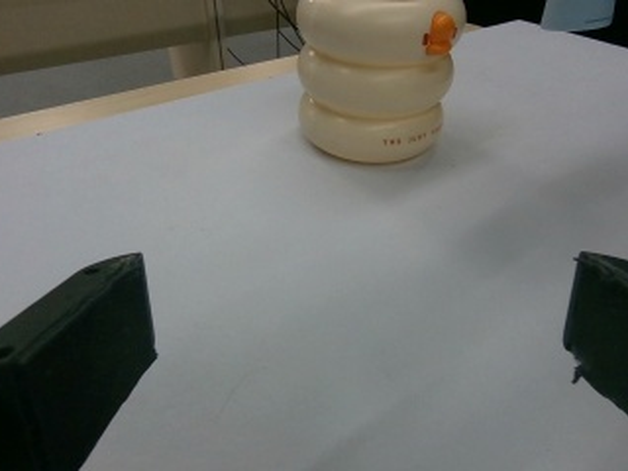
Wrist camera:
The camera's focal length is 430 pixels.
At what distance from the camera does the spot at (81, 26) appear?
137.2 centimeters

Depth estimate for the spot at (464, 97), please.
38.4 centimeters

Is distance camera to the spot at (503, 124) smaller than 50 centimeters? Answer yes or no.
yes

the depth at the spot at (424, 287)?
20.8 centimeters

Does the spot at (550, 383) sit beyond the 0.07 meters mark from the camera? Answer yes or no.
yes

